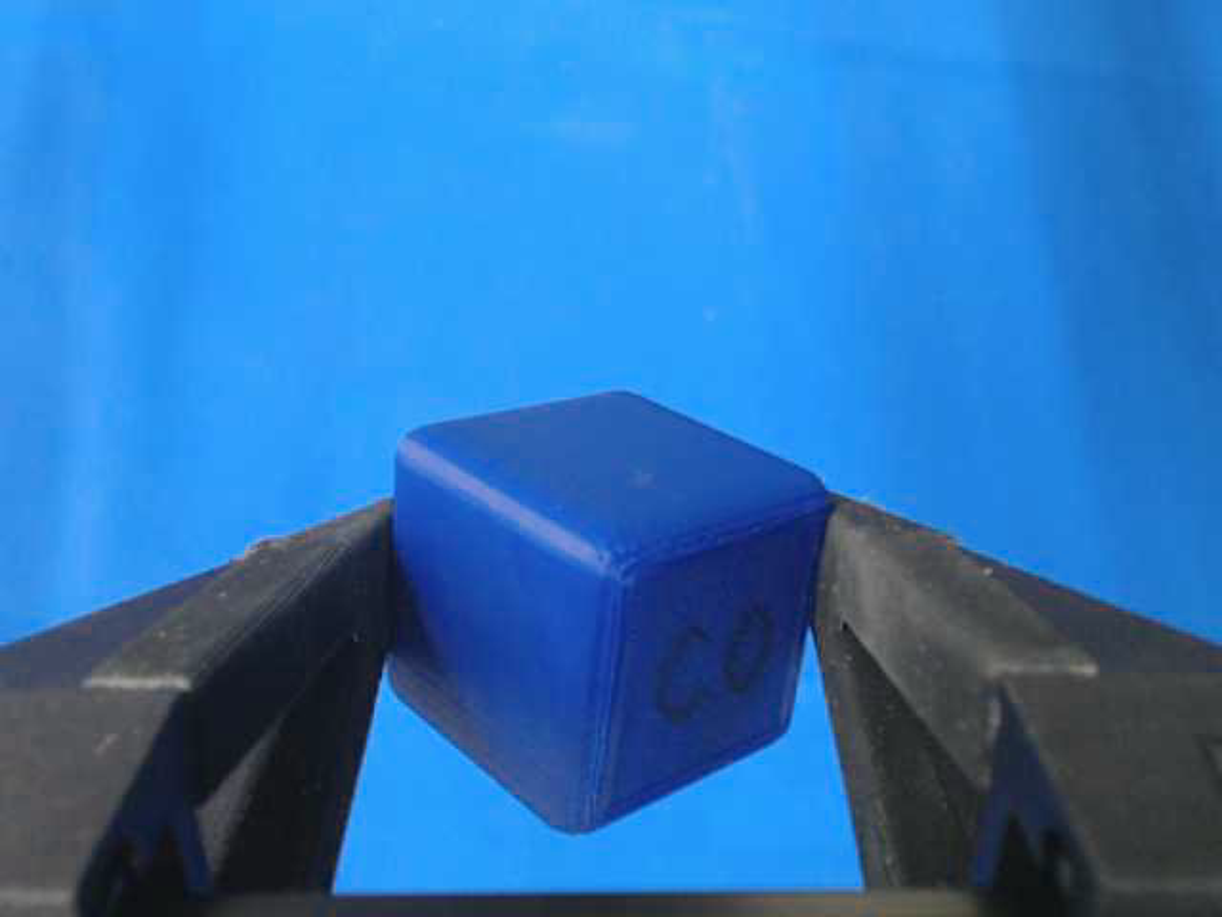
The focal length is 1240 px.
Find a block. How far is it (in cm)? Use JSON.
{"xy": [608, 595], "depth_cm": 12.2}
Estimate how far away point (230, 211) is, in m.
0.440
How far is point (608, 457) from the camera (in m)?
0.142
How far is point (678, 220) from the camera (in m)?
0.472
